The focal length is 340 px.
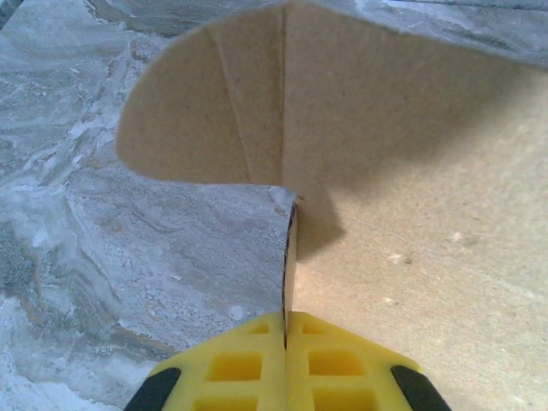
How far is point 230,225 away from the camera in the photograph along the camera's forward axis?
26.4 centimetres

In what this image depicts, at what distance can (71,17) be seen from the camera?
38.4cm

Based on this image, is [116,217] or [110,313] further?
[116,217]

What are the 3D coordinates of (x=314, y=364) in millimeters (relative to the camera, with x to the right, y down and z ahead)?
(8, 33, 70)

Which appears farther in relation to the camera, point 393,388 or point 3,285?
point 3,285

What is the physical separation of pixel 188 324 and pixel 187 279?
0.106 feet

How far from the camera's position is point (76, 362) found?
0.232m

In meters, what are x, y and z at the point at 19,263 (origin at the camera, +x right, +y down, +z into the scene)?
(-0.208, 0.046, 0.266)

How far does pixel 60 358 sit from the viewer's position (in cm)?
23.4

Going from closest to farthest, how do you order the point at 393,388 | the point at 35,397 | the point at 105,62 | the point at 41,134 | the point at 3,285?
1. the point at 393,388
2. the point at 35,397
3. the point at 3,285
4. the point at 41,134
5. the point at 105,62

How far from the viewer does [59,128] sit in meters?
0.319

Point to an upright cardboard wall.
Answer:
(290, 258)

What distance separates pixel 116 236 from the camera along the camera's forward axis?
0.268 m

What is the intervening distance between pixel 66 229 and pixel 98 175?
5.3cm

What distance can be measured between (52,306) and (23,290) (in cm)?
3.0

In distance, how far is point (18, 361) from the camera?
0.236 meters

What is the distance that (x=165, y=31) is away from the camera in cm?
36.1
